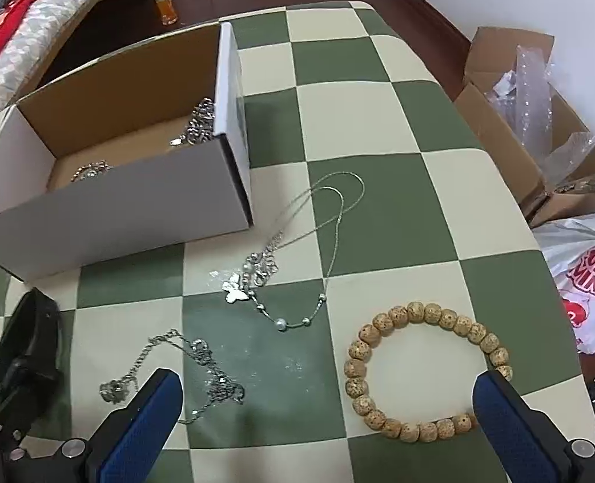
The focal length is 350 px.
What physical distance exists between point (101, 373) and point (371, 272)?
6.14 inches

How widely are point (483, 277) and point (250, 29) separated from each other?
0.32m

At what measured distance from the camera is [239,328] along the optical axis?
0.17m

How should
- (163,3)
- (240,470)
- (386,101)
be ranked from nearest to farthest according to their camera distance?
1. (240,470)
2. (386,101)
3. (163,3)

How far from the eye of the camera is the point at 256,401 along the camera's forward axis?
15.0cm

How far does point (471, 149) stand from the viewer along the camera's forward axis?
0.705ft

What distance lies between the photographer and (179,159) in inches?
5.48

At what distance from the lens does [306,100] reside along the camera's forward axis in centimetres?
24.7

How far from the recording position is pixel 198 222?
180 millimetres

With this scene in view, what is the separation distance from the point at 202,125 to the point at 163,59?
0.06 meters

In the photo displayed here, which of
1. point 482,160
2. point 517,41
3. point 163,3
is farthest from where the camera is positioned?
point 163,3

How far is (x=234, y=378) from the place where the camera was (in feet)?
0.51

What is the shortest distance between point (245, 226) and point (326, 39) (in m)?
0.22

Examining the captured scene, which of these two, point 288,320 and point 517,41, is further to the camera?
point 517,41

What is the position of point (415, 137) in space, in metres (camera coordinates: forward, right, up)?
(0.222, 0.079, 0.072)

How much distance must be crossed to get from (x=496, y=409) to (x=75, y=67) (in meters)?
1.78

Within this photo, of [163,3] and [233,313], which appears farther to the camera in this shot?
[163,3]

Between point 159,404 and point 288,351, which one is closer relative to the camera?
point 159,404

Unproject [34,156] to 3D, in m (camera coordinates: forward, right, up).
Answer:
(0.217, -0.210, 0.072)

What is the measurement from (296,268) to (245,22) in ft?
0.97

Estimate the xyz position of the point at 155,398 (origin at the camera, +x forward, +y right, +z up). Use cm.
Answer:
(8.9, -4.2, -4.4)

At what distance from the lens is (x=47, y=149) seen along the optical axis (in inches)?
9.23

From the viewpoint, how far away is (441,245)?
0.595 ft
